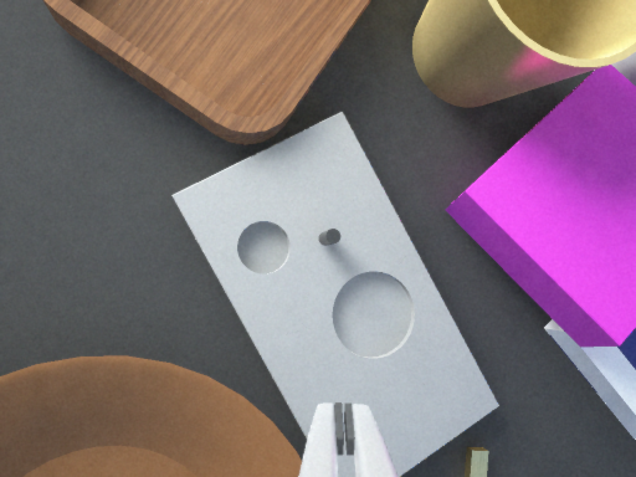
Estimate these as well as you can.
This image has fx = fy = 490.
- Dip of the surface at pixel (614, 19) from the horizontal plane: 81°
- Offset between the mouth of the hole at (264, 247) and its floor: 0.6cm
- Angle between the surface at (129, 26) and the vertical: 90°
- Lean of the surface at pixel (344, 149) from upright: 90°
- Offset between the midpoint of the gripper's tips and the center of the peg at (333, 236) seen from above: 6.2cm
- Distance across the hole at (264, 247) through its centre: 2.4cm
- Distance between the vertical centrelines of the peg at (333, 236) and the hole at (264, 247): 2.9cm
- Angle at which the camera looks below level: 77°
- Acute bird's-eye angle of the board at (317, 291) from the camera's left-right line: 61°
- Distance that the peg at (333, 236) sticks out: 1.5cm
